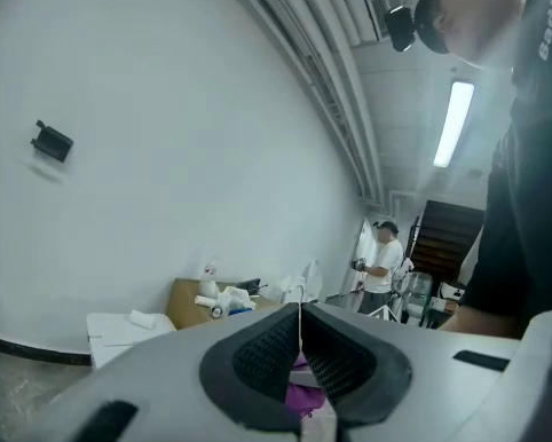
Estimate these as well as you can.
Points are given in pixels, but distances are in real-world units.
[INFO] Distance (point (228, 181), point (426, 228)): 12.4 ft
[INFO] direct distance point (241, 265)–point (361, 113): 5.8 ft
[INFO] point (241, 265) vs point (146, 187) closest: point (146, 187)
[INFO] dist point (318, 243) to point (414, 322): 7.6 ft
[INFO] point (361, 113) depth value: 4.6 ft
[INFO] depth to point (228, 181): 3.6 ft
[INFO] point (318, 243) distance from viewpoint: 7.3 ft
